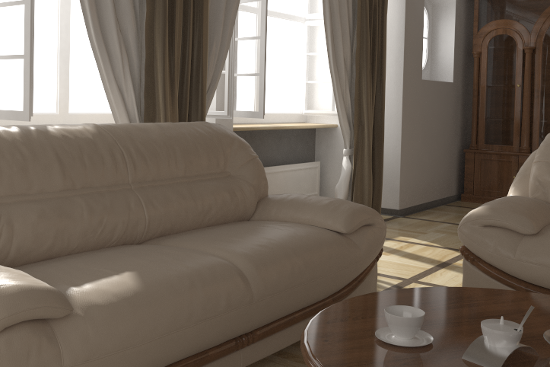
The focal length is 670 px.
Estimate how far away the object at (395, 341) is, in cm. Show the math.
Endpoints: (375, 334), (433, 340)
True size ≈ 15.3 cm
Apparent size = √((433 - 375)² + (340 - 334)²) = 58 px
Depth = focal length · true size / apparent size = 670 · 15.3 / 58 = 176.7 cm
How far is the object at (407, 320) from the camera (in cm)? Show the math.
Endpoints: (384, 314), (424, 314)
True size ≈ 10.6 cm
Apparent size = 424 - 384 = 40 px
Depth = focal length · true size / apparent size = 670 · 10.6 / 40 = 177.6 cm
